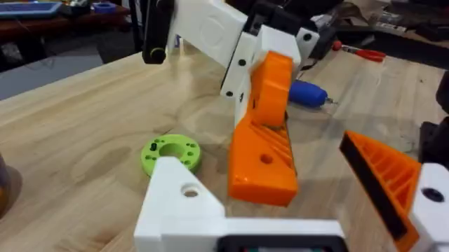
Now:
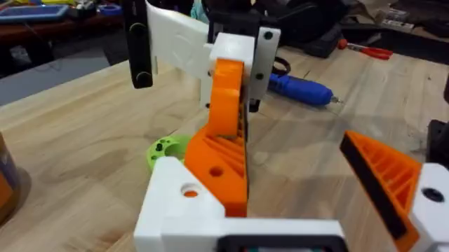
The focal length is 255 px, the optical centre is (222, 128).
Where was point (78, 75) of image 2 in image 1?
[71, 74]
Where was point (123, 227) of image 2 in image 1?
[116, 227]
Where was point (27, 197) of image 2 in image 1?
[17, 197]
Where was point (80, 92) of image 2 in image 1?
[73, 91]
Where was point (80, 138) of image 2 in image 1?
[72, 137]
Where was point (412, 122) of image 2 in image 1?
[404, 124]
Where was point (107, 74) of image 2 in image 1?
[101, 72]
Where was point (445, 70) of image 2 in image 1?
[436, 73]
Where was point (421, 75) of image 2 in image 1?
[414, 78]
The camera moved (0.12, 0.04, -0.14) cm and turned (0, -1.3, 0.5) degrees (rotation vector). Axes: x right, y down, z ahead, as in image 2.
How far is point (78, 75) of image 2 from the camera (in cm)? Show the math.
In image 1: (71, 74)
Lens distortion: small
With the camera's turn undone = (71, 74) rotated by (0, 1.3, -0.5) degrees = (78, 76)
Parallax in y = 76 - 75 = 1 px, too small to triangulate
Estimated depth ~ 133.9 cm
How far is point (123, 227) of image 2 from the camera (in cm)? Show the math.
In image 1: (116, 227)
Lens distortion: small
With the camera's turn undone = (116, 227) rotated by (0, 1.3, -0.5) degrees = (124, 227)
Parallax in x = 124 - 123 = 1 px, too small to triangulate
Estimated depth ~ 31.0 cm
